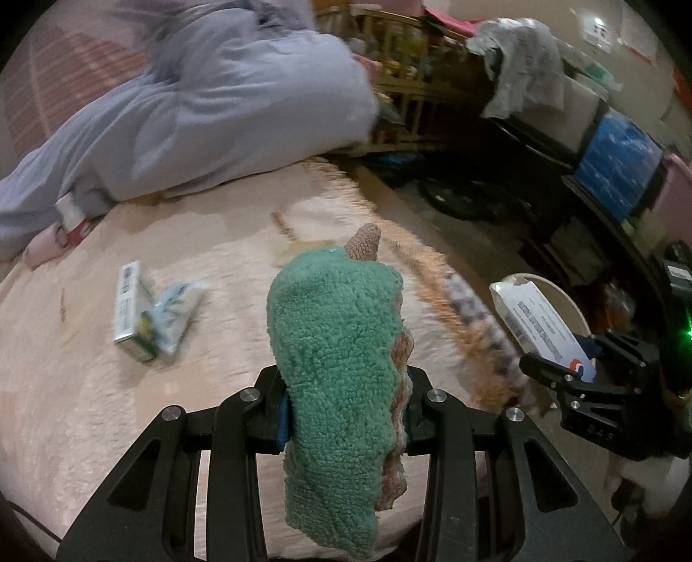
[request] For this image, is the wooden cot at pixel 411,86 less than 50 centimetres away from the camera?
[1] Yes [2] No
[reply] [2] No
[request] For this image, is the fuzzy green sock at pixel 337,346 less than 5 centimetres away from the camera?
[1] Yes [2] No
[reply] [2] No
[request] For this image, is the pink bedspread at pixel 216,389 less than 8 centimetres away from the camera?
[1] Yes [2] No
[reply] [2] No
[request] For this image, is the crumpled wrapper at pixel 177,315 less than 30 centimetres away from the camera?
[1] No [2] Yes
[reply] [2] Yes
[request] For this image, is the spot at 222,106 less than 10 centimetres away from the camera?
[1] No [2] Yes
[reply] [1] No
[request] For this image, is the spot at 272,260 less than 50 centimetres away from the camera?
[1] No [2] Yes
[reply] [2] Yes
